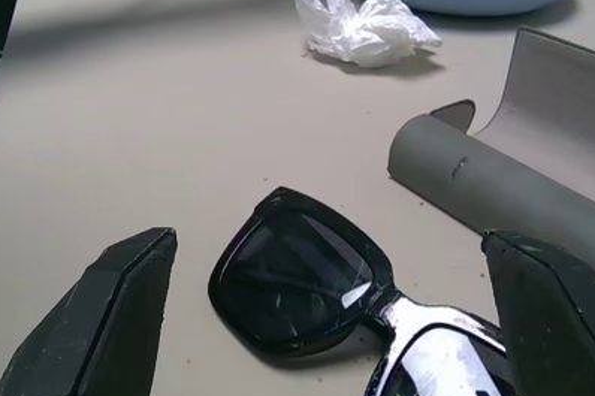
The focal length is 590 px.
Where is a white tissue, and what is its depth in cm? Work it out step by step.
Pixel: (381, 33)
Endpoints: (295, 0), (421, 46)
Apparent size = sqrt((421 - 295)^2 + (46 - 0)^2) = 134 px
Physical size: about 8.0 cm
Depth = focal length * physical size / apparent size = 590 * 8.0 / 134 = 35.2 cm
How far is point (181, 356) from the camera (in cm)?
17.9
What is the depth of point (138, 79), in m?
0.327
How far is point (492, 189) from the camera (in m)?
0.228
